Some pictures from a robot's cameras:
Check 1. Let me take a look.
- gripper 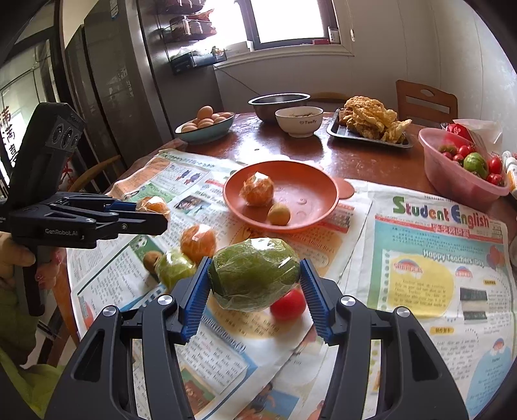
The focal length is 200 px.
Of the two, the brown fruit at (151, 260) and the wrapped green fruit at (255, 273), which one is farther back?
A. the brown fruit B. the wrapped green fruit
A
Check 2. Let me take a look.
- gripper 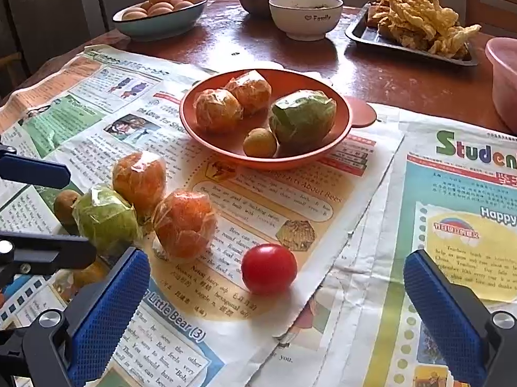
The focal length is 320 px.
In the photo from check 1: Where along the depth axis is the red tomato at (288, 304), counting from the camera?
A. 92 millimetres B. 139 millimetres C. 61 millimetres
B
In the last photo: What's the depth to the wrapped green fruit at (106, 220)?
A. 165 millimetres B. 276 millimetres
A
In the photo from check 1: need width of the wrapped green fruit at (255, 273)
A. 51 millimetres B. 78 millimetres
A
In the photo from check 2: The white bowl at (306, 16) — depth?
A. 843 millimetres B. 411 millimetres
B
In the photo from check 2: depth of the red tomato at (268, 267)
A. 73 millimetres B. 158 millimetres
B
